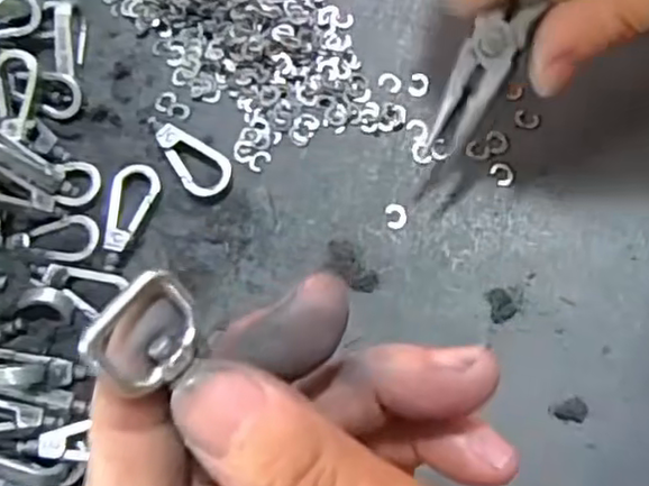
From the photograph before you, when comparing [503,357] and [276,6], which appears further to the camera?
[276,6]

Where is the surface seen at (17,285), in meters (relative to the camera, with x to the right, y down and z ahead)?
(-0.097, 0.013, 0.231)

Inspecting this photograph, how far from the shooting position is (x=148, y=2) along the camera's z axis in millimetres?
262

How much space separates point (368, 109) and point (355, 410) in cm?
12.6

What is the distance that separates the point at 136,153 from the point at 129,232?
0.031 meters

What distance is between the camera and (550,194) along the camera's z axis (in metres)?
0.229

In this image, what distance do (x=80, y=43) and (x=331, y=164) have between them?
10.6 cm

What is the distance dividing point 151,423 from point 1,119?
15.8 centimetres

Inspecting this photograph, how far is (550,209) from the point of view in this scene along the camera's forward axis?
228 millimetres

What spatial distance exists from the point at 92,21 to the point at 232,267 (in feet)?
0.362

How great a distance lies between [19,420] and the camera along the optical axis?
0.217m

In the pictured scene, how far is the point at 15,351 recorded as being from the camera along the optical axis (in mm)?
230

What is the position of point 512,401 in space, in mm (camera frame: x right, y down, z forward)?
(56, 47, 213)

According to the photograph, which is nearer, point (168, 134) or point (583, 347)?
point (583, 347)

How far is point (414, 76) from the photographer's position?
0.802 feet

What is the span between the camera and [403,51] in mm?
248

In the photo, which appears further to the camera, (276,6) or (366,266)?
(276,6)

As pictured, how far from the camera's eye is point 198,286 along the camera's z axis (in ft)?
0.775

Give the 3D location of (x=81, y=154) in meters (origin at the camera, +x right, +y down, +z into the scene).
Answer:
(-0.085, -0.031, 0.253)

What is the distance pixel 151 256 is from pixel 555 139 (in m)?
0.139

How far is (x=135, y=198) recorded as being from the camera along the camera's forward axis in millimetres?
244
